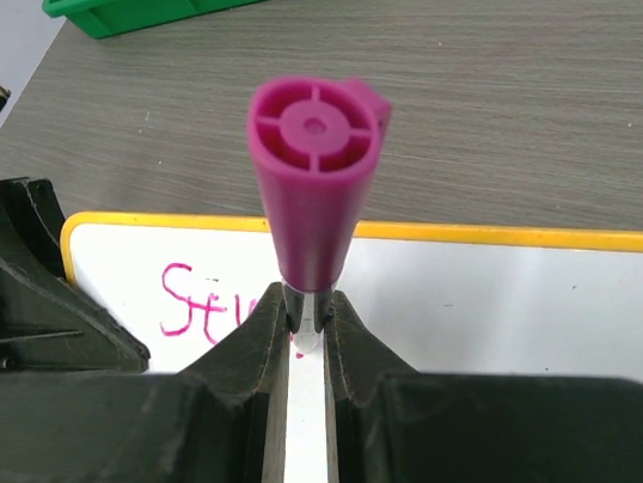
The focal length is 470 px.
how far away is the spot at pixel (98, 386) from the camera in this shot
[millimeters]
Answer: The depth is 34 millimeters.
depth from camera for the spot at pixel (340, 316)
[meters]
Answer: Approximately 0.113 meters.
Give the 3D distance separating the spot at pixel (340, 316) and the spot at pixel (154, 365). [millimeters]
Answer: Estimated: 158 millimeters.
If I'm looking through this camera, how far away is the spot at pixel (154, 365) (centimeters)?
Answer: It's about 23.5 centimeters away.
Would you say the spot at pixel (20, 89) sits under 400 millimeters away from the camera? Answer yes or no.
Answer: no
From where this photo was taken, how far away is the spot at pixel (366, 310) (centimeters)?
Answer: Close to 18.3 centimeters.
